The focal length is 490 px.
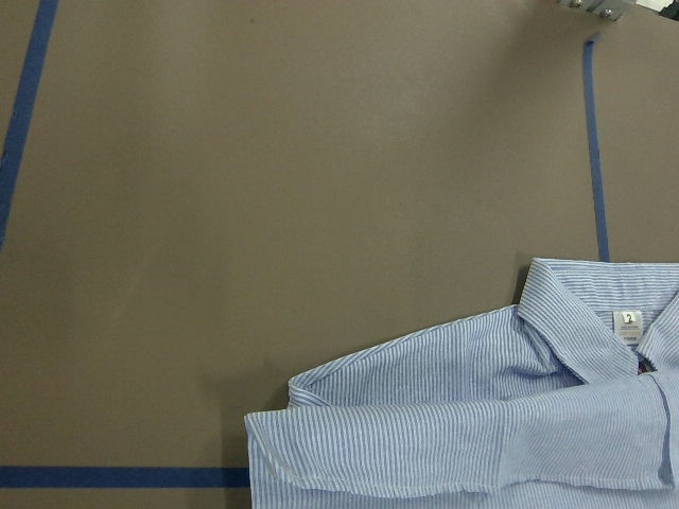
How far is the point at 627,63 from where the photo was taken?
1.395ft

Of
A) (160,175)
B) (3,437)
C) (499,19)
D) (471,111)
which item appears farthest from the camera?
(499,19)

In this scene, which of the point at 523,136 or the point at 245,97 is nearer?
the point at 245,97

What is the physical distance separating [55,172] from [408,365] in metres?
0.230

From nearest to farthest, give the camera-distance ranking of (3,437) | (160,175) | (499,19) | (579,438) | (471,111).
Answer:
(3,437) → (160,175) → (579,438) → (471,111) → (499,19)

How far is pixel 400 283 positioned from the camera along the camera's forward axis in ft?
1.036

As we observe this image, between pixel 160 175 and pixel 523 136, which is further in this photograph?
pixel 523 136

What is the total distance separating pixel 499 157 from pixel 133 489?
0.312 m

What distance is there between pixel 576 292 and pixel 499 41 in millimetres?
202

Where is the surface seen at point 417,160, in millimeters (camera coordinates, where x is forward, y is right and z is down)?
(340, 53, -67)

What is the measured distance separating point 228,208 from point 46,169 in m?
0.099

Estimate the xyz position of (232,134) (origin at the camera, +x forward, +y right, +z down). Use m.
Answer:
(0.305, -0.066, -0.076)

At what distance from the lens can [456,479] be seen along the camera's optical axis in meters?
0.270

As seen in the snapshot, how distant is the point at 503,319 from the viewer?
1.080 ft

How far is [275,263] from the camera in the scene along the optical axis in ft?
0.966

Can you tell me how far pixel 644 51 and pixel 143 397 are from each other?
486 millimetres

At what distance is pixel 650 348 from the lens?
1.170 ft

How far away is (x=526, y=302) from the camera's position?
0.332 meters

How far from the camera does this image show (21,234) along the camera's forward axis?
0.847 feet

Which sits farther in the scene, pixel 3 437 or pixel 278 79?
pixel 278 79

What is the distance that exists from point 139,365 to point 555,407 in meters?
0.242

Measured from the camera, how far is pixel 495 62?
382mm

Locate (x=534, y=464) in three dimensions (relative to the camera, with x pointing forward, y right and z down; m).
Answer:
(0.302, 0.119, 0.127)
